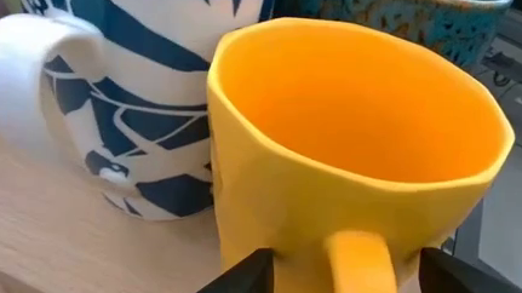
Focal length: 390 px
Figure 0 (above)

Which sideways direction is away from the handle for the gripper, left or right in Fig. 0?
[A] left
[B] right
[B]
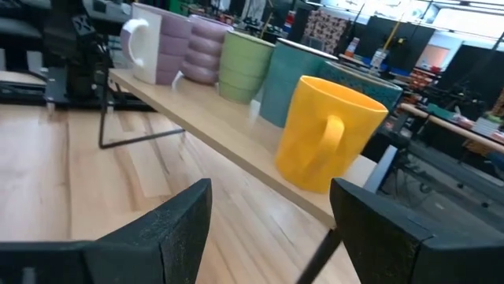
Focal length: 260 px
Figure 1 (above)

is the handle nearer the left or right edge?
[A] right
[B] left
[A]
